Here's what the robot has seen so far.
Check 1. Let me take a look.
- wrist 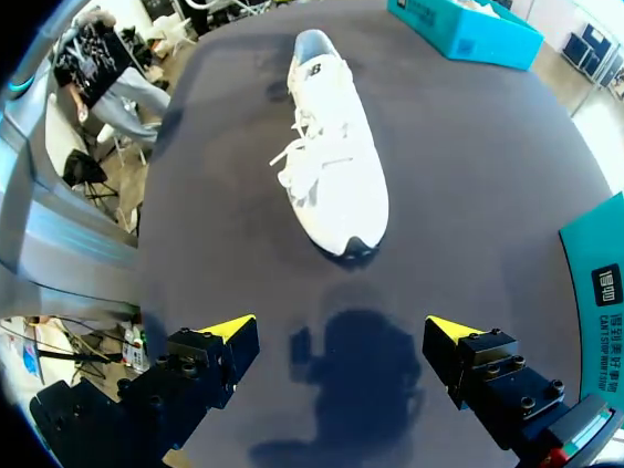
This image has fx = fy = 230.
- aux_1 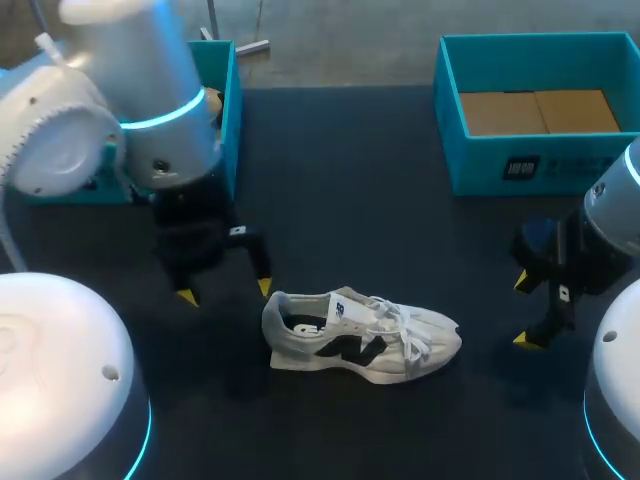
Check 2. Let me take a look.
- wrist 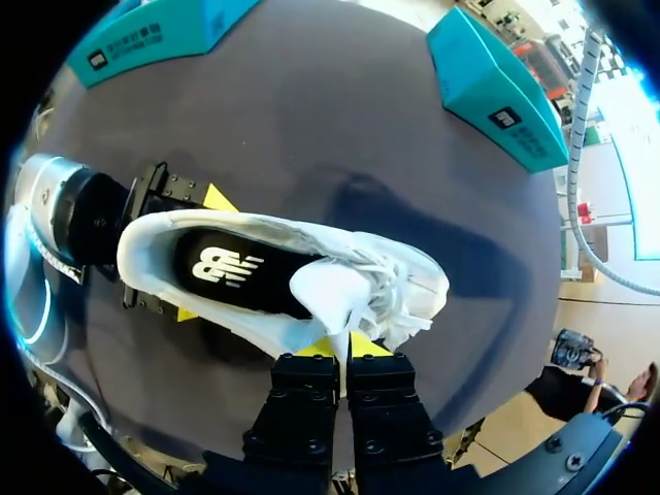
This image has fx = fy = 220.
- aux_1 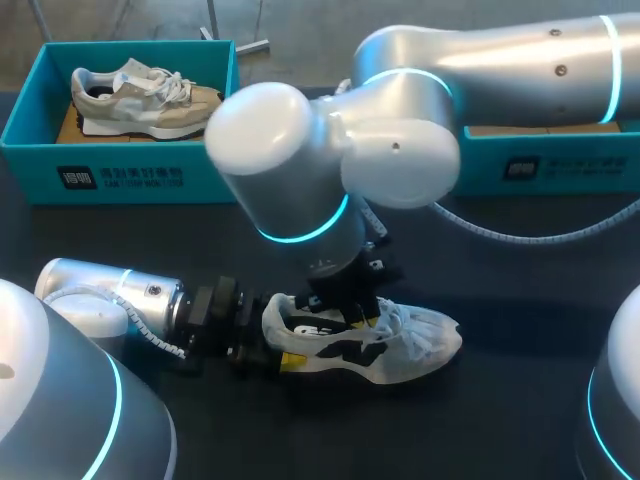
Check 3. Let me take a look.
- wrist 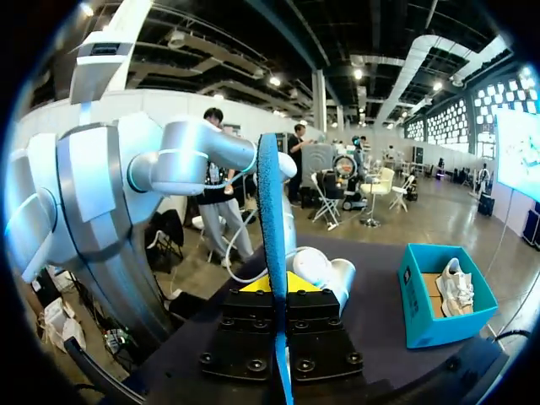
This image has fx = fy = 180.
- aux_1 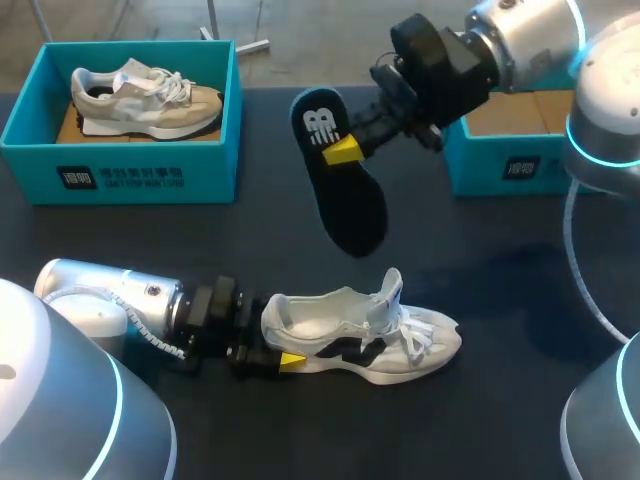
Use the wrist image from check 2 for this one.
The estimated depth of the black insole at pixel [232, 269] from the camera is 0.163 m.
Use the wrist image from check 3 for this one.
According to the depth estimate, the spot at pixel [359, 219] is 2.959 m from the camera.
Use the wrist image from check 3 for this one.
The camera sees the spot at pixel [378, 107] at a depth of 5.614 m.
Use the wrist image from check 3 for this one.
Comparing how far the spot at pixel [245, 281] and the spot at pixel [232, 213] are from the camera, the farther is the spot at pixel [232, 213].
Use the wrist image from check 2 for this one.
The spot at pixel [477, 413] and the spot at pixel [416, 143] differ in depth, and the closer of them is the spot at pixel [416, 143].
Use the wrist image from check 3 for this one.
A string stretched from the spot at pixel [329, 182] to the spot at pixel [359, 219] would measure 0.942 m.
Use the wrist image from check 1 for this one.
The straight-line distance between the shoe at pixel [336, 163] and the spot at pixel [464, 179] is 0.180 m.
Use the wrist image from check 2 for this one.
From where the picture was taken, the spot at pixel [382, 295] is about 0.148 m away.
